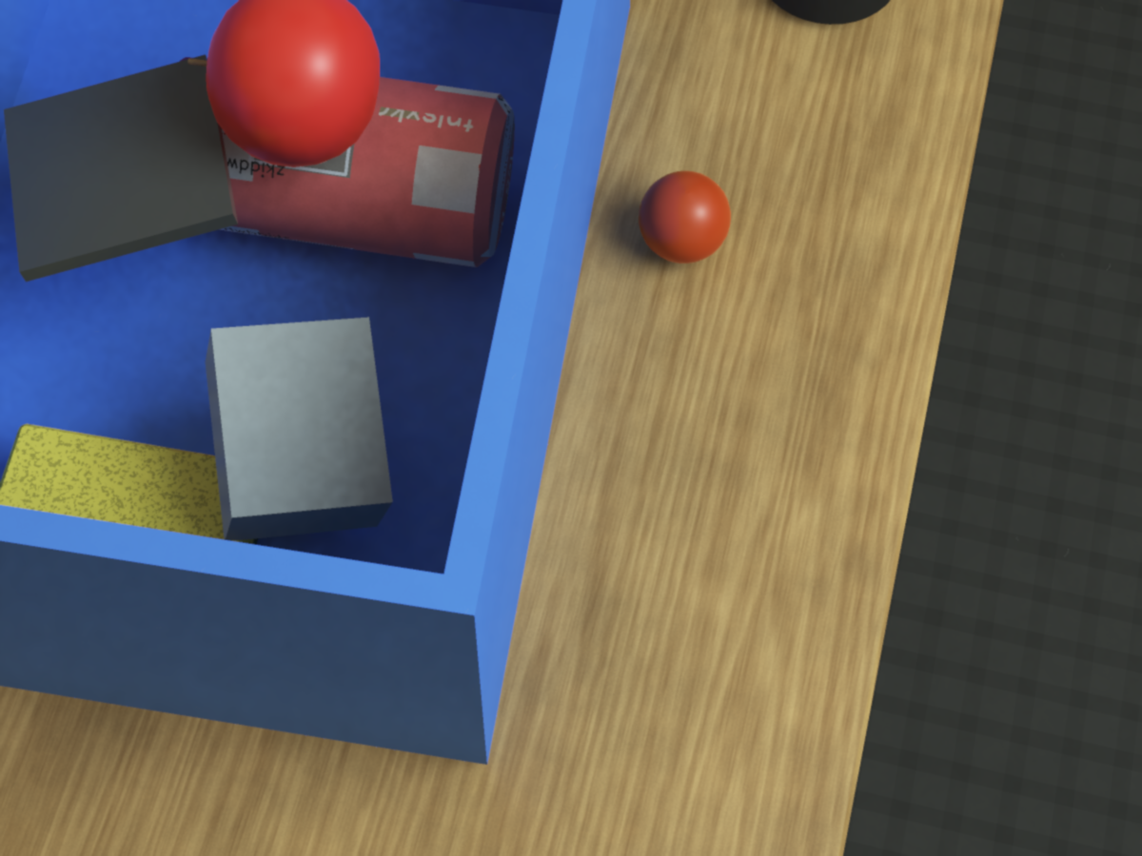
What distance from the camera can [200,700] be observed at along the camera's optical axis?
81.7cm

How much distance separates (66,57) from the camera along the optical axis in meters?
0.987

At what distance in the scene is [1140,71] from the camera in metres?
2.089

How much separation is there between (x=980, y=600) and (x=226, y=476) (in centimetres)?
115.5

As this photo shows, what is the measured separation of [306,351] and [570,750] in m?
0.199

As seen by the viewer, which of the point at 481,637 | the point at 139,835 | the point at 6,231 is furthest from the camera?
the point at 6,231

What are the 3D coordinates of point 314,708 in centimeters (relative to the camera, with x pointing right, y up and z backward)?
(-10.3, -11.2, -80.1)

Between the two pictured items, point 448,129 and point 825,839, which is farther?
point 448,129

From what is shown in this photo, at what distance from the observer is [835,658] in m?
0.854

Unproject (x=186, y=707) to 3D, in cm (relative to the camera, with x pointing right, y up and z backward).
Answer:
(-15.9, -11.6, -82.8)

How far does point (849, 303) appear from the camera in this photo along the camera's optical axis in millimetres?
933

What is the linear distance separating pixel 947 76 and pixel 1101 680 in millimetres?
935

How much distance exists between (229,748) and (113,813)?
5.3 cm

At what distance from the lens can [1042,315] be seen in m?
1.955

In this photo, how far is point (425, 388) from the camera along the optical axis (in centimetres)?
90.7

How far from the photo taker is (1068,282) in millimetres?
1973

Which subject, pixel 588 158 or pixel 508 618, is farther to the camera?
pixel 588 158
